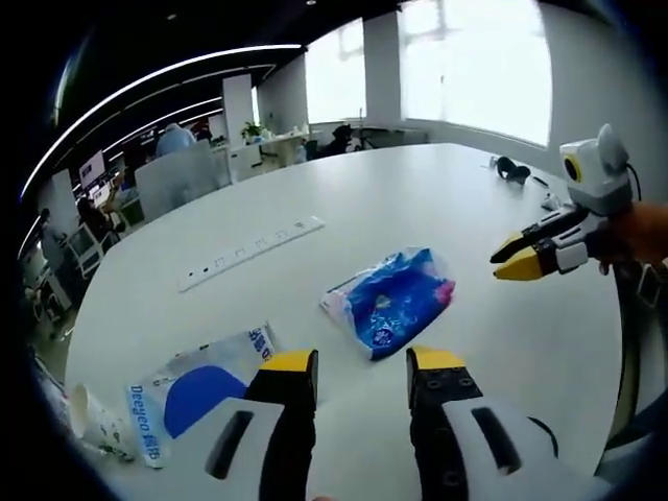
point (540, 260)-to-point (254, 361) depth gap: 3.8 cm
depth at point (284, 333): 22.4 cm
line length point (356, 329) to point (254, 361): 10.8 cm
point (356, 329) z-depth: 20.7 cm
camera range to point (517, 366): 16.3 cm
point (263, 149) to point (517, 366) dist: 580.5 cm
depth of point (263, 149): 465.8 cm
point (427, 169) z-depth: 74.5 cm
